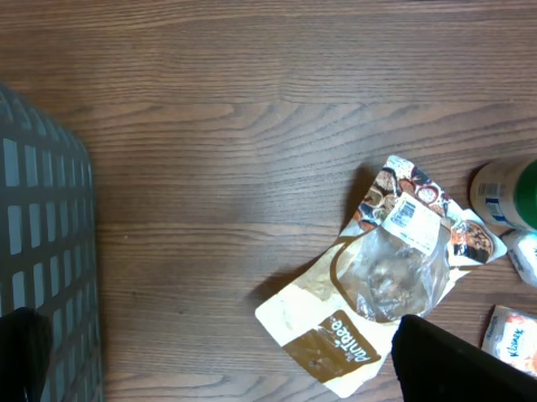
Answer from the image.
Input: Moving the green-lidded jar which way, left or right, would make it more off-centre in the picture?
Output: Right.
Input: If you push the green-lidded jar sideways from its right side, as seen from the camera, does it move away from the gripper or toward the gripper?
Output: Toward the gripper.
